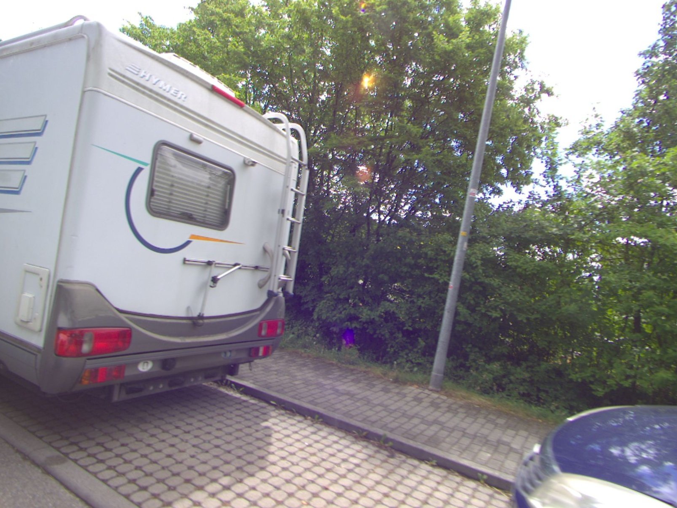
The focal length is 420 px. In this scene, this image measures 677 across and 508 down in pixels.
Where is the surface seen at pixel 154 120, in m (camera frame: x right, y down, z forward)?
(-1.28, -0.89, 2.93)

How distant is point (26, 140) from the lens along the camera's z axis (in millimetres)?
2912

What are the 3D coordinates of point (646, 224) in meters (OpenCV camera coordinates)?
(4.43, -0.40, 6.01)

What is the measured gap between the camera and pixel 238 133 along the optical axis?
11.9ft

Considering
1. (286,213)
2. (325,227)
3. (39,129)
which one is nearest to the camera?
(39,129)

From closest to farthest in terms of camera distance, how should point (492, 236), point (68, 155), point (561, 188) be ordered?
point (68, 155) → point (561, 188) → point (492, 236)

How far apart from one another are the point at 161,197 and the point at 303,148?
1669mm

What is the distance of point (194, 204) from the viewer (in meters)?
3.37

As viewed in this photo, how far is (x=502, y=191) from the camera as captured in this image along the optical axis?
10.7m

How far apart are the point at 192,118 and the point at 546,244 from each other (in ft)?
20.4

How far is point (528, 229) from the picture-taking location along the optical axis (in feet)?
23.1

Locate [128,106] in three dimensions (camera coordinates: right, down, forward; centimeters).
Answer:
(-137, -93, 276)

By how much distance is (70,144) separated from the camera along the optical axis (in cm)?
263

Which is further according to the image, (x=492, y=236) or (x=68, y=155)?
(x=492, y=236)

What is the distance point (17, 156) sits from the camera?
2947mm

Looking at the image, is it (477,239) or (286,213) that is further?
(477,239)

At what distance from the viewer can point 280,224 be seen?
400 cm

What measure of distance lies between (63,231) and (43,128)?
79 centimetres

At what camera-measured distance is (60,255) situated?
2560mm

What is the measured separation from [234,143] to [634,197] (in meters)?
5.86

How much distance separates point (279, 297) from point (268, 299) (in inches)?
4.1

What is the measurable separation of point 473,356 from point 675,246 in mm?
3098

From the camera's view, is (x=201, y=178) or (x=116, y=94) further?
(x=201, y=178)
